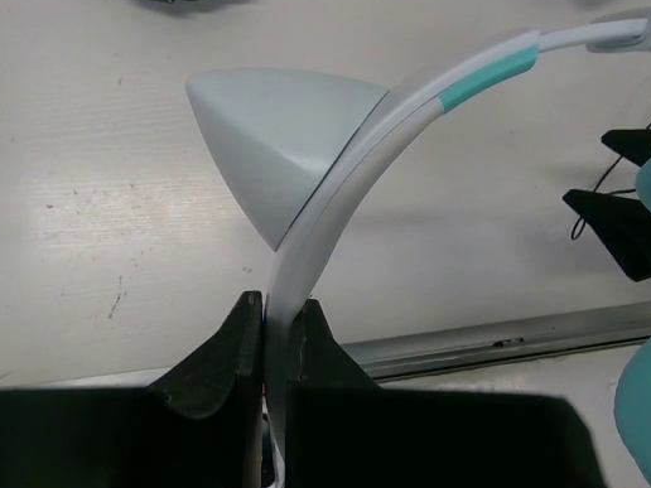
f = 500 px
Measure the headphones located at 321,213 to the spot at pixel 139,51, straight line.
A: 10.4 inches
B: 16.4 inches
B

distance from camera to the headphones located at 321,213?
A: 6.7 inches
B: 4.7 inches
B

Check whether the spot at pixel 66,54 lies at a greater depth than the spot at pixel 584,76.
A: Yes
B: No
B

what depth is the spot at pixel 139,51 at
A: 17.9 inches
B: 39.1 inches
A

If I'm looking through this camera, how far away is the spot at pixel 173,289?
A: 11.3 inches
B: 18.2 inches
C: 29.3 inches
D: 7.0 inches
B

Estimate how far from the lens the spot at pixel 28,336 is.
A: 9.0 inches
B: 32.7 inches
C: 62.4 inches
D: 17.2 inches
D

